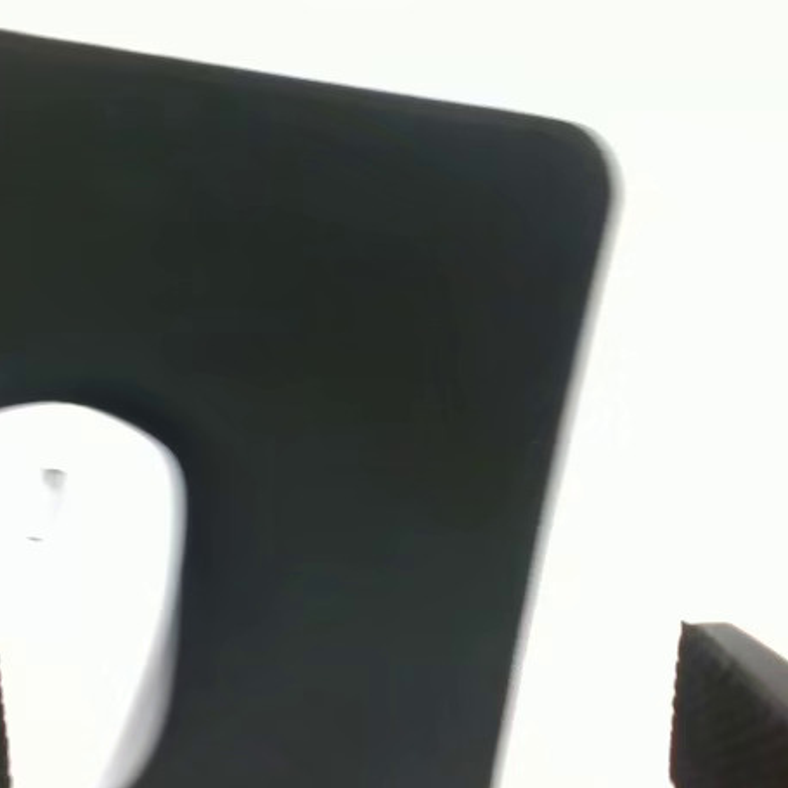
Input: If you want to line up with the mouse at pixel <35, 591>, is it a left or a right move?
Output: left
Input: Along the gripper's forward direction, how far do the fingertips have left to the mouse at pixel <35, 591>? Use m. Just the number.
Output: 0.129
